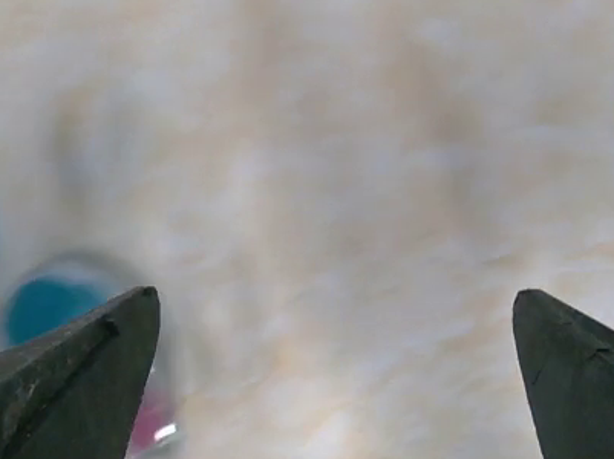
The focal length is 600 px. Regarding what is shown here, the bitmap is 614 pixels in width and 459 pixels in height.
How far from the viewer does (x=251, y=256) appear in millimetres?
338

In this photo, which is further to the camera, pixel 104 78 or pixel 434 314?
pixel 104 78

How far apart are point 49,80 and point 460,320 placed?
305mm

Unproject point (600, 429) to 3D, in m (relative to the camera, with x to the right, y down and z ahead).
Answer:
(0.049, 0.034, 0.098)

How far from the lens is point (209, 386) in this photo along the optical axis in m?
0.363

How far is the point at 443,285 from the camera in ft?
0.935

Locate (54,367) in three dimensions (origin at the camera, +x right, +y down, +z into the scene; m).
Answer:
(-0.041, 0.022, 0.100)

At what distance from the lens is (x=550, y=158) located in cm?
25.5

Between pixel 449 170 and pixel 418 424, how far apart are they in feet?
0.418

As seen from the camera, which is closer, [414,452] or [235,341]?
[414,452]

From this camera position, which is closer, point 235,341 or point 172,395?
point 235,341

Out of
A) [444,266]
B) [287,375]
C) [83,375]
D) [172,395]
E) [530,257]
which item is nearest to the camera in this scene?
[83,375]

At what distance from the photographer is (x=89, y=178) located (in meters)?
0.394

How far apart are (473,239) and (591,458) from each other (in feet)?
0.591

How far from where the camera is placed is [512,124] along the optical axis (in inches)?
10.30

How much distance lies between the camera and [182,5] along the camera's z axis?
1.133 ft

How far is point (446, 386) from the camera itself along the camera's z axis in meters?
0.289

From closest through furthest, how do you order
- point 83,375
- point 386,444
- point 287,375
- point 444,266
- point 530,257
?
point 83,375, point 530,257, point 444,266, point 386,444, point 287,375

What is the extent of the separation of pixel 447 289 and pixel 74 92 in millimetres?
269

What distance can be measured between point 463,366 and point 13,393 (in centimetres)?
23.2

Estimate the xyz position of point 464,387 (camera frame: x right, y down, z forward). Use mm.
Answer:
(76, 76, 285)

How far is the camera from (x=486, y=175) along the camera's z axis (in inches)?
10.62

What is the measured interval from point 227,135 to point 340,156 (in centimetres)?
7.2
